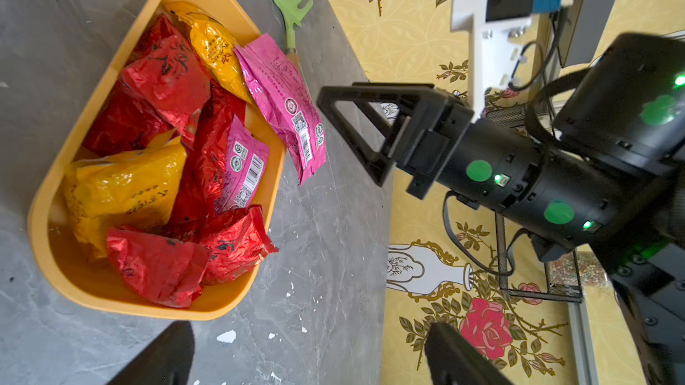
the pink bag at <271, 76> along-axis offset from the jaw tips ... 20 centimeters
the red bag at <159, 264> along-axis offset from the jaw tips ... 6 centimeters
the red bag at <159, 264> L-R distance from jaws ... 8 centimeters left
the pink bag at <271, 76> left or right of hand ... left
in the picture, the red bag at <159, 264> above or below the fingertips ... above
